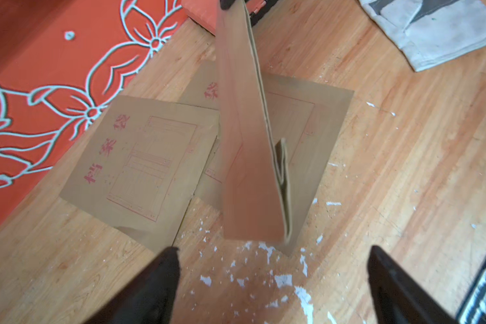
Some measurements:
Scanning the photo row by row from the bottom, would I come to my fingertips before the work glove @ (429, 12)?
yes

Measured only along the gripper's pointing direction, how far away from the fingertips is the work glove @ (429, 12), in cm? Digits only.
33.1

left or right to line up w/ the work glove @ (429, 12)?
right

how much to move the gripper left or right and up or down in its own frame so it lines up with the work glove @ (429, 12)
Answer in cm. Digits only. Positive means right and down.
(25.2, -9.2)

